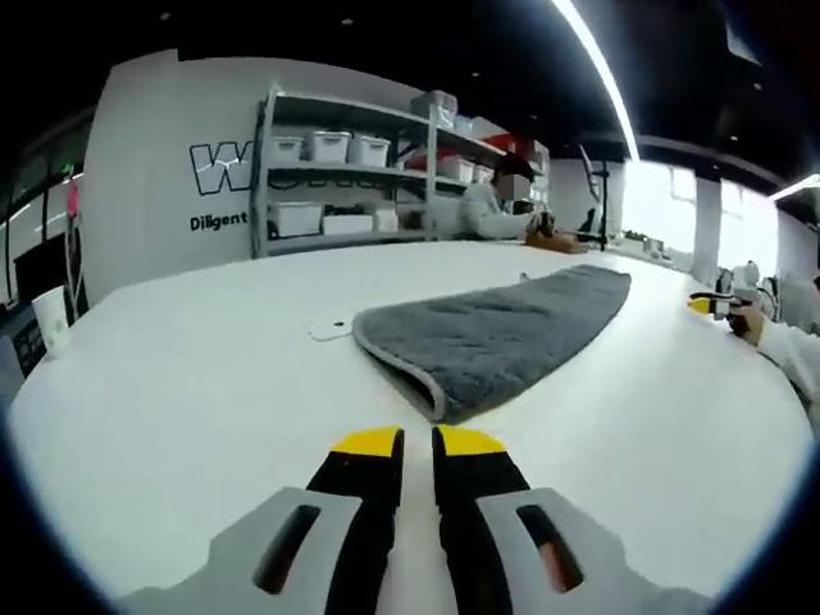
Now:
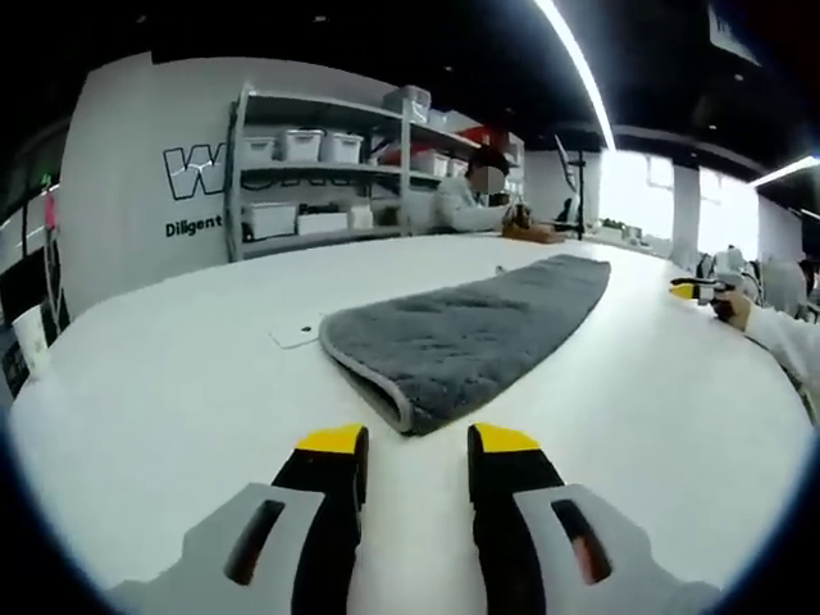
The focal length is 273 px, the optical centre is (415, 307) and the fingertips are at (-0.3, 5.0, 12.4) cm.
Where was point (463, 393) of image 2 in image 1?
[492, 387]
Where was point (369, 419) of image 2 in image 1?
[403, 412]
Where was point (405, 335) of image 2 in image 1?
[437, 332]
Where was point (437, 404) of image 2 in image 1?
[468, 395]
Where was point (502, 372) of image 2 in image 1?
[527, 371]
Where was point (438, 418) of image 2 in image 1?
[469, 408]
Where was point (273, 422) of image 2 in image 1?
[306, 416]
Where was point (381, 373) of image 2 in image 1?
[416, 365]
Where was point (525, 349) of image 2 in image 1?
[549, 351]
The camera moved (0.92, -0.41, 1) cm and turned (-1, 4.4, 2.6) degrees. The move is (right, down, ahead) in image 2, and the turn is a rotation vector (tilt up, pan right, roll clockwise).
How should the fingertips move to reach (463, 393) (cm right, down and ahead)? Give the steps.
Match in image 1: (492, 387)
Lens distortion: too large to triangulate
Depth by eye ~ 14.7 cm
Right of the camera ~ 2.7 cm
Down from the camera ~ 4.8 cm
Offset = (right, down, depth) - fingertips = (2.7, 4.8, 14.7) - (-0.3, 5.0, 12.4) = (3.0, -0.2, 2.3) cm
Between the fingers? no
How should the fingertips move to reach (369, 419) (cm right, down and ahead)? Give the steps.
Match in image 1: (403, 412)
Lens distortion: too large to triangulate
Depth by eye ~ 14.5 cm
Right of the camera ~ -2.6 cm
Down from the camera ~ 6.4 cm
Offset = (right, down, depth) - fingertips = (-2.6, 6.4, 14.5) - (-0.3, 5.0, 12.4) = (-2.3, 1.4, 2.1) cm
Between the fingers? no
